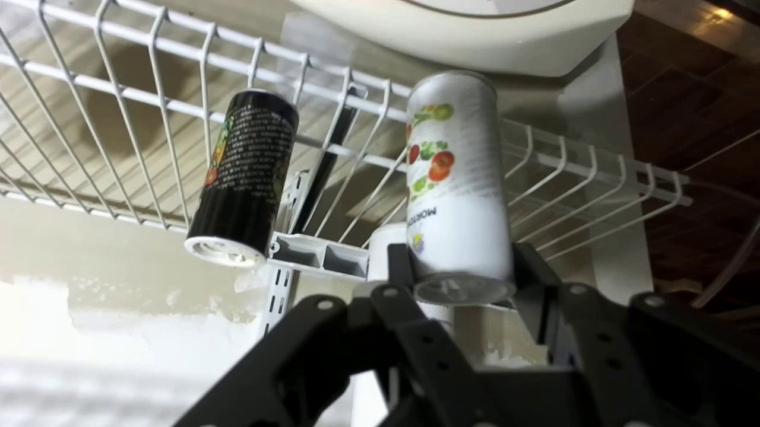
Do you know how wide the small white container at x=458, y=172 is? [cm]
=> My estimate is 3.6 centimetres.
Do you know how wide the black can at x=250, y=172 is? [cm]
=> My estimate is 3.9 centimetres.
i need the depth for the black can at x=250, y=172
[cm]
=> It's 22.4 centimetres away.
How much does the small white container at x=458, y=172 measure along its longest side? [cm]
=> It comes to about 9.7 centimetres.
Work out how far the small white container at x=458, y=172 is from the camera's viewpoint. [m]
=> I'd estimate 0.163 metres.
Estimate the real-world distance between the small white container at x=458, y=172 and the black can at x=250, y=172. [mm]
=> Straight line: 114 millimetres.
